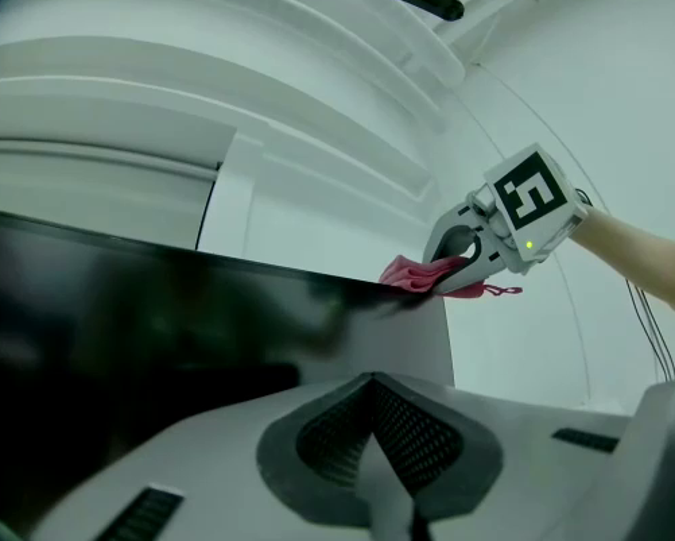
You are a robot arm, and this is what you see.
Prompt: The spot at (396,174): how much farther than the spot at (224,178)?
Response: Roughly 42.9 cm.

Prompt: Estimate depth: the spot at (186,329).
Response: Roughly 11.0 cm.

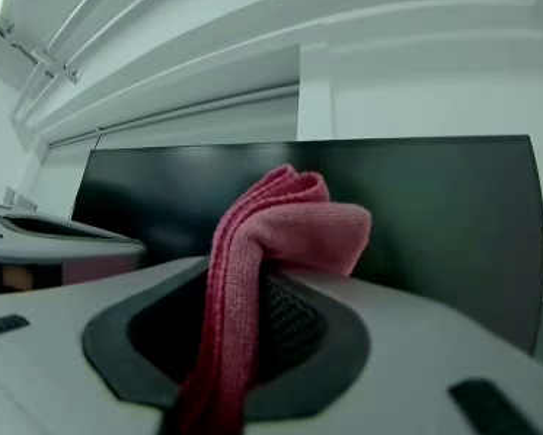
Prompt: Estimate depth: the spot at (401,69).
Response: Roughly 50.6 cm.

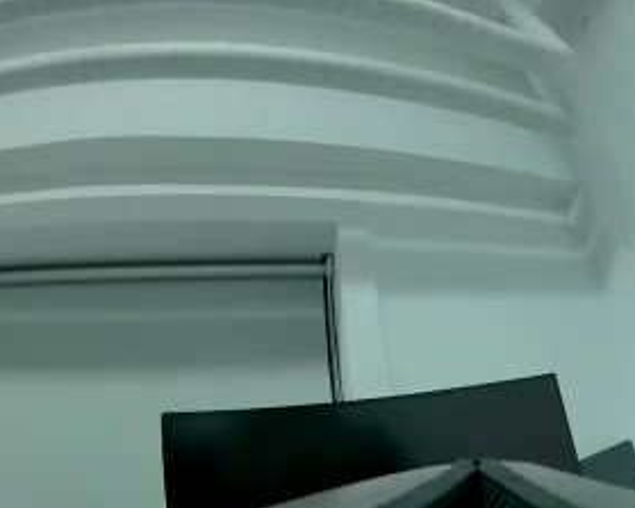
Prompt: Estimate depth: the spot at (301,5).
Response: Roughly 68.3 cm.

